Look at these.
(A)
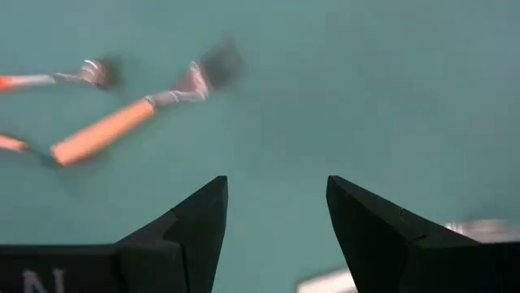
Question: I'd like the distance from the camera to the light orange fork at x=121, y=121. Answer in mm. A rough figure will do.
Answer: That's 247mm.

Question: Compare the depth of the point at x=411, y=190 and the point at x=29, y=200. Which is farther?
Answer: The point at x=29, y=200 is the farther one.

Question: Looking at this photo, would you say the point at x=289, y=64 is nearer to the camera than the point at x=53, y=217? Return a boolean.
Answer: True

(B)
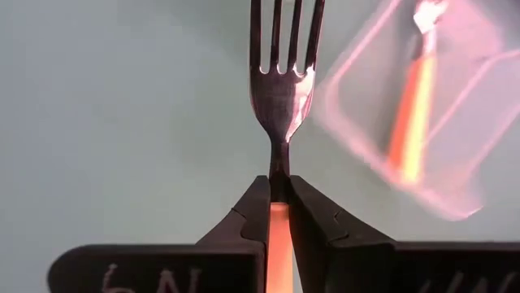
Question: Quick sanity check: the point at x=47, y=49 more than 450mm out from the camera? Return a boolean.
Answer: False

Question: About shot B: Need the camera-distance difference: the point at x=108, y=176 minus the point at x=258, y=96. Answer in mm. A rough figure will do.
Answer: The gap is 134mm.

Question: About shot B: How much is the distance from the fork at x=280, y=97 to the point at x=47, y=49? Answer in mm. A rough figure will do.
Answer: ~233mm

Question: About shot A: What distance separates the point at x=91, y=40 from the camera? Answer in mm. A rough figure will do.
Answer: It's 246mm away.

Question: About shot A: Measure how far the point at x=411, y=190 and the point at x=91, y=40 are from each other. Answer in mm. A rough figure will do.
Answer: They're about 311mm apart.

